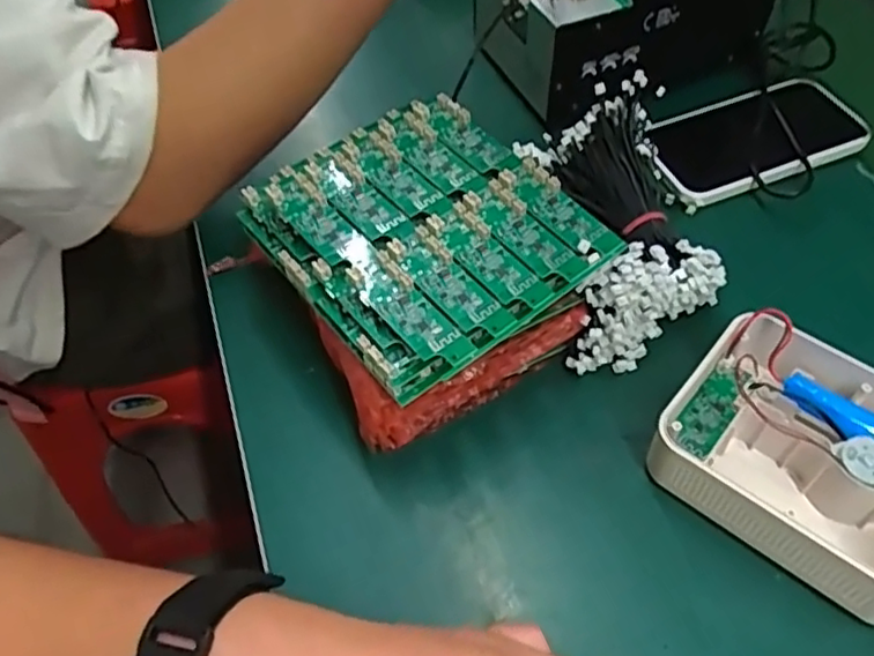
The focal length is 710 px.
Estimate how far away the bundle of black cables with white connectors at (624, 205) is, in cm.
41.2
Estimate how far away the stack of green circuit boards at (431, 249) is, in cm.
36.2
